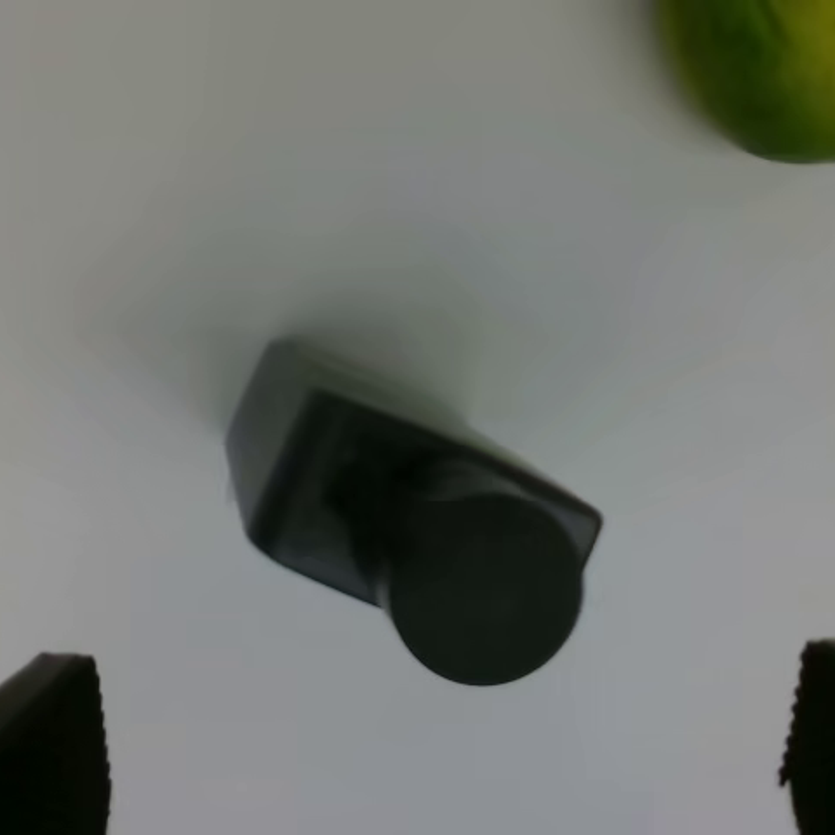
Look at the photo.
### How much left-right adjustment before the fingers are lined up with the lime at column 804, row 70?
Around 8.6cm to the right.

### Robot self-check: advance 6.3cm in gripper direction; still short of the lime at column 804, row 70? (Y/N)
Y.

